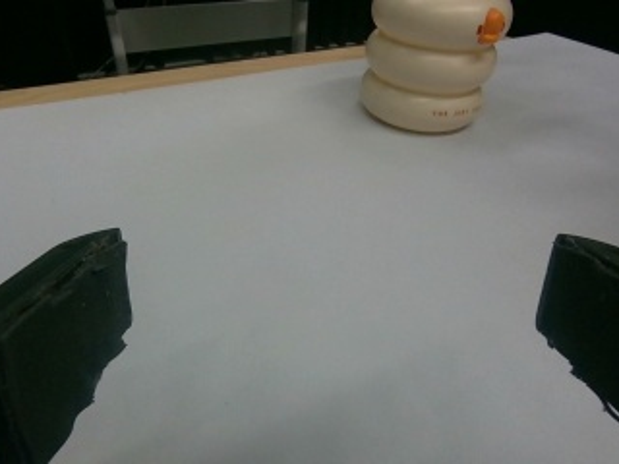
What depth does the camera see the holder at x=432, y=66 at (millimeters)?

306 mm

i need the depth for point x=554, y=283
Answer in millimeters.

85 mm

Estimate depth: point x=74, y=84. Answer in millimeters.

427 mm

